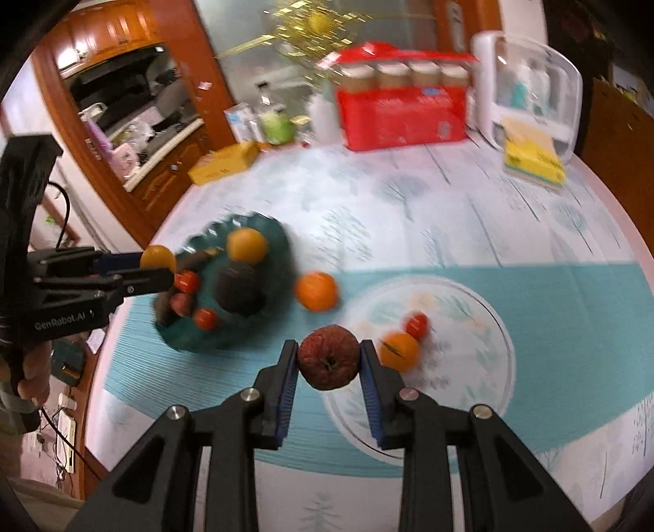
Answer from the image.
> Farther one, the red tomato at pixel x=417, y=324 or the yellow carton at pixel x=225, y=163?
yellow carton
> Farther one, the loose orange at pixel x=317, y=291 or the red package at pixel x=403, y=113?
red package
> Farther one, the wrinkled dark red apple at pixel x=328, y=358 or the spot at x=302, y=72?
spot at x=302, y=72
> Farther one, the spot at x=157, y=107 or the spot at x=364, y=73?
spot at x=157, y=107
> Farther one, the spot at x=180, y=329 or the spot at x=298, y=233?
spot at x=298, y=233
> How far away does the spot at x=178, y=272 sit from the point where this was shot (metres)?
0.332
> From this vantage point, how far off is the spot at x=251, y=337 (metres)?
0.281
